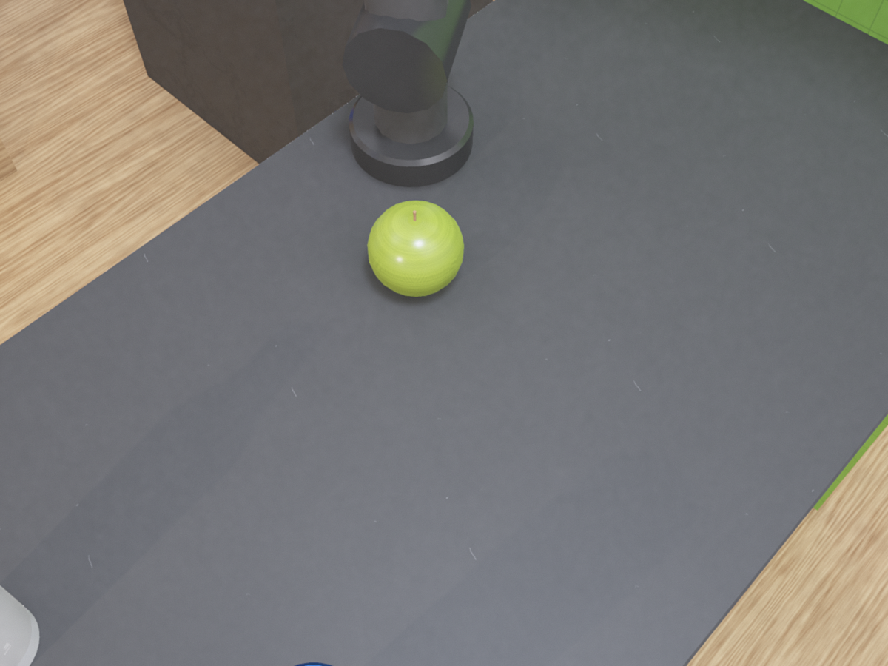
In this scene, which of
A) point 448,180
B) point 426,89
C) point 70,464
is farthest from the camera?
point 448,180

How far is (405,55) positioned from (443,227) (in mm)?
140

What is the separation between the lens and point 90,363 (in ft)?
2.585

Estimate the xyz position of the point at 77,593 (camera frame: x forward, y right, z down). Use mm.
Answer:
(684, -258, 184)

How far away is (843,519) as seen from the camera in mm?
1609

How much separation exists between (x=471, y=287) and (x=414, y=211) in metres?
0.097

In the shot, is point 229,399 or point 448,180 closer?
point 229,399

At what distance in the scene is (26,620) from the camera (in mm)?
648

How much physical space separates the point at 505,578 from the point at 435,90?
1.281 ft

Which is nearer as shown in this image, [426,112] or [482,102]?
[426,112]

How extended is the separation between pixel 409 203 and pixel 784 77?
43.9cm

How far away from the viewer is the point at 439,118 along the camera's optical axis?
0.866 m

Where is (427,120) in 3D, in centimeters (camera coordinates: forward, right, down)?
(85.6, -1.5, -18.7)

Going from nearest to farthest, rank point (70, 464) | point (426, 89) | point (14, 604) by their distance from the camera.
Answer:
point (14, 604) < point (70, 464) < point (426, 89)

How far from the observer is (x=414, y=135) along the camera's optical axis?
34.12 inches

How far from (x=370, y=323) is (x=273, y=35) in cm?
99.0

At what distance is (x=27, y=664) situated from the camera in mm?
653

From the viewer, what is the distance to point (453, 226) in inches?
31.09

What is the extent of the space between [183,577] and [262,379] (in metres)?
0.168

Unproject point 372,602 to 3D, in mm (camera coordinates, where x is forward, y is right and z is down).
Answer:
(681, -50, 189)

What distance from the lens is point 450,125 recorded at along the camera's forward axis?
2.914 ft

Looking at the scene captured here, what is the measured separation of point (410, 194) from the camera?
0.889 meters
